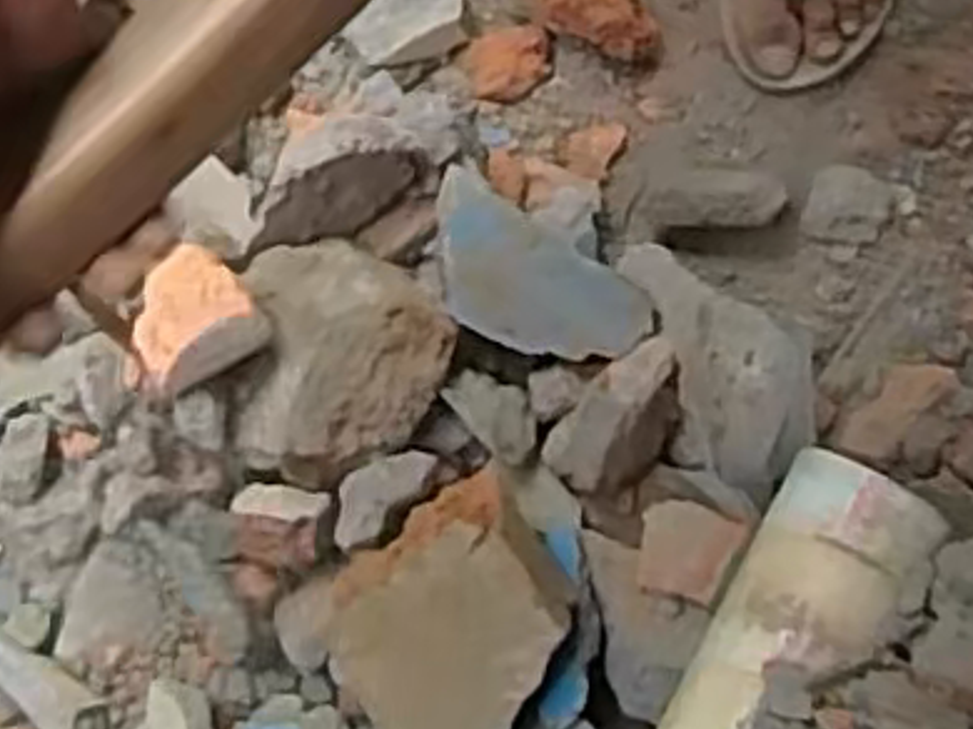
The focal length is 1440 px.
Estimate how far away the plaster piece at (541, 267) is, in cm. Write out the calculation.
Endpoints: (439, 187), (648, 336)
Physical size ≈ 13.9 cm
Size in pixels = sqrt((648 - 439)^2 + (336 - 187)^2) = 257 px
Depth = focal length * physical size / size in pixels = 1440 * 13.9 / 257 = 77.9 cm
